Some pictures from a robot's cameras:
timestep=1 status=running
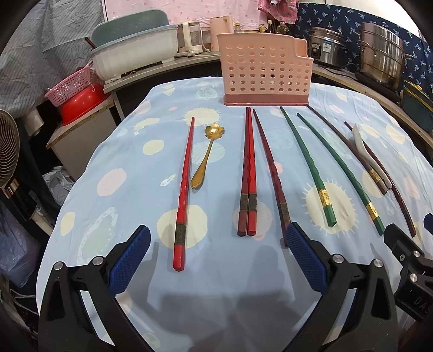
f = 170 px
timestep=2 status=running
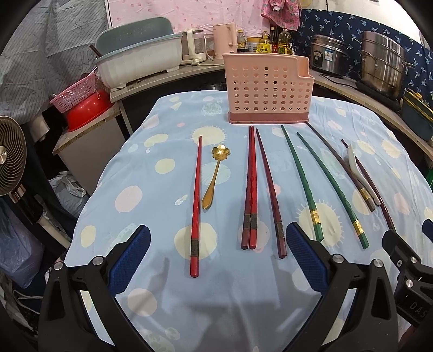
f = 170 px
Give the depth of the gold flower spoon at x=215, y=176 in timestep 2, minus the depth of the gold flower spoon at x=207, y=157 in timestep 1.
3.2 centimeters.
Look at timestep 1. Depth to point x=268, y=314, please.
8.1 centimeters.
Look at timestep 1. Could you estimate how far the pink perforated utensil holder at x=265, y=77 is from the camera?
25.7 centimeters.
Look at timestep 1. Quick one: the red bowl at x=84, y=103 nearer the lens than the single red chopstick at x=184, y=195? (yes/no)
No.
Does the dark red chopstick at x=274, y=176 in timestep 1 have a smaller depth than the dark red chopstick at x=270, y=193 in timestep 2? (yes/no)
Yes.
